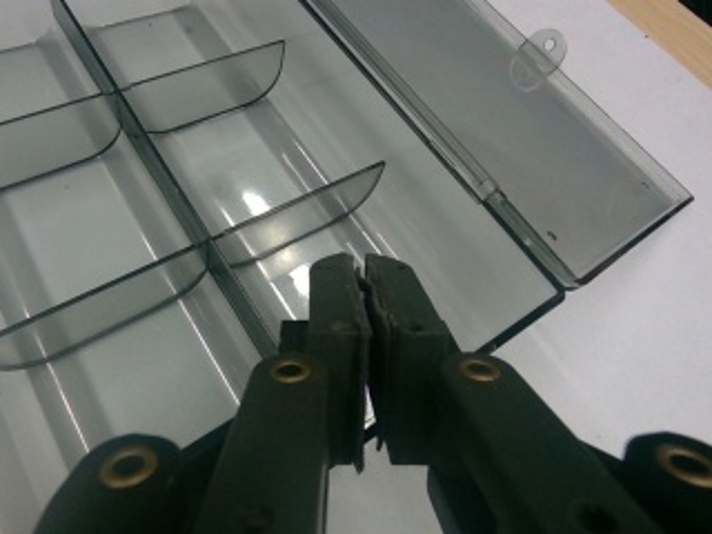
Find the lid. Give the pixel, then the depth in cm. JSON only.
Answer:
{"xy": [510, 143], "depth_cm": 20.1}

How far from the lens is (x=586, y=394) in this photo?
15.7 cm

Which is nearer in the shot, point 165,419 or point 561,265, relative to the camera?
point 165,419

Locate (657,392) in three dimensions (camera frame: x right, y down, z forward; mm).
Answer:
(96, 40, 163)

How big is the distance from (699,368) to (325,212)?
0.136m

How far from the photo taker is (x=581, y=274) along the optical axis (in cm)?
17.8

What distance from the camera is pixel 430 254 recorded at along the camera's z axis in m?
0.164

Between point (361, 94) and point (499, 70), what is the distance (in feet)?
0.239

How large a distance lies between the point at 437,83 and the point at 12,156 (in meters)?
0.161

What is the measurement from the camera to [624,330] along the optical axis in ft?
0.564

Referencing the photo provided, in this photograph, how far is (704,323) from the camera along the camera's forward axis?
0.595 ft

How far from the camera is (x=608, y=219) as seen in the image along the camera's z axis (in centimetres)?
19.4

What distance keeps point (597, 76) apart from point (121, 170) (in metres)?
0.217

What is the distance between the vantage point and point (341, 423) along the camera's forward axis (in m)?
0.081

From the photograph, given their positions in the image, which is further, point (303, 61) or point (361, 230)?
point (303, 61)

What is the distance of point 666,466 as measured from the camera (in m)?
0.058

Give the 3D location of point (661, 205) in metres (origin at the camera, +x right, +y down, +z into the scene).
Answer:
(0.123, -0.025, 0.205)

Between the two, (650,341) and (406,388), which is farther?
(650,341)
